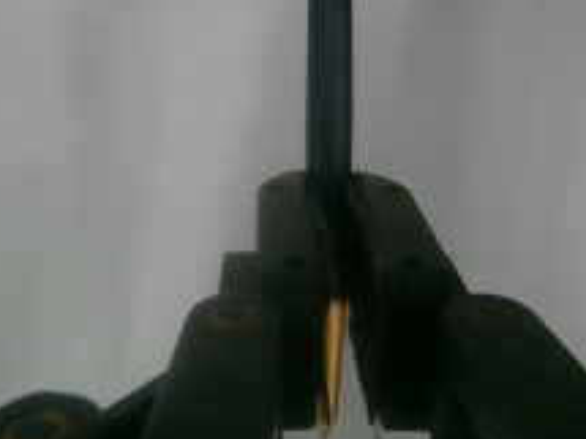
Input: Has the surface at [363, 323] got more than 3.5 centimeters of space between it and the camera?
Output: Yes.
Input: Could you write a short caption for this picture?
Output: A robotic gripper holds a slim, dark rod-like object upright against a pale background.
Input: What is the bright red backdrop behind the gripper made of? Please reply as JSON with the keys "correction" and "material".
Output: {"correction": "The backdrop is not bright red; it is a plain pale grey or whitish colour.", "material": "unclear from the photo"}
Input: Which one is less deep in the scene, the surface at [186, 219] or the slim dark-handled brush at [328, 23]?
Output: Pretty sure it's the slim dark-handled brush at [328, 23].
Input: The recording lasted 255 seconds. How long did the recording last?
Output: 255 seconds
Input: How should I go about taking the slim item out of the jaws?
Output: Support it with one hand while the jaws open slowly, and keep its narrow end from knocking into anything.
